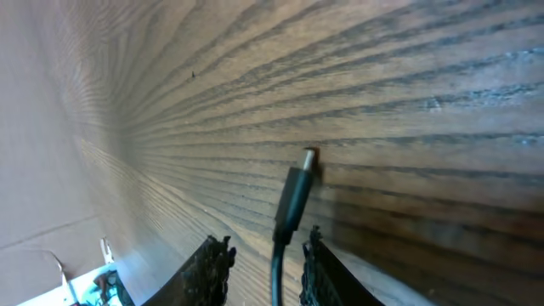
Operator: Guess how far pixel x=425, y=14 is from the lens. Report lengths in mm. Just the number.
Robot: 63
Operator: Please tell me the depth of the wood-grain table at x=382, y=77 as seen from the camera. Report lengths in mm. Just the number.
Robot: 74
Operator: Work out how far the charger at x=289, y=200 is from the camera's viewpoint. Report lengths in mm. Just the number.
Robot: 94
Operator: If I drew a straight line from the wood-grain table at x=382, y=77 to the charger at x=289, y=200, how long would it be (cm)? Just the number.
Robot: 4.8
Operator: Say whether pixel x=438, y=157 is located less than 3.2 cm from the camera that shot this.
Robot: no
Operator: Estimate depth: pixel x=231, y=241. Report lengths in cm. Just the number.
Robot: 16.7
